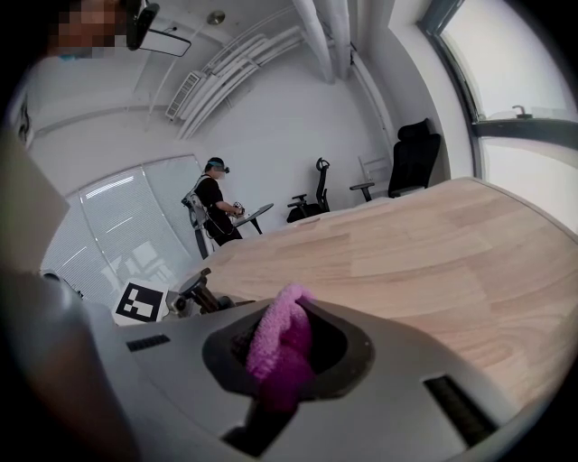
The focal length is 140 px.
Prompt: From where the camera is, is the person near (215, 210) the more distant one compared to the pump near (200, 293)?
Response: yes

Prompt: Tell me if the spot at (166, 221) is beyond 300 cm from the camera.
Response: no

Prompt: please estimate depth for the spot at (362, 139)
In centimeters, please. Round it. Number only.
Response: 149

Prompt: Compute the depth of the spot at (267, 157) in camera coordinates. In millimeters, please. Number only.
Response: 2032

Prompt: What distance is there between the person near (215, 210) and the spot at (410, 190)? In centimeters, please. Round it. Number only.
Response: 167

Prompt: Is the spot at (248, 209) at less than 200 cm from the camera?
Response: no

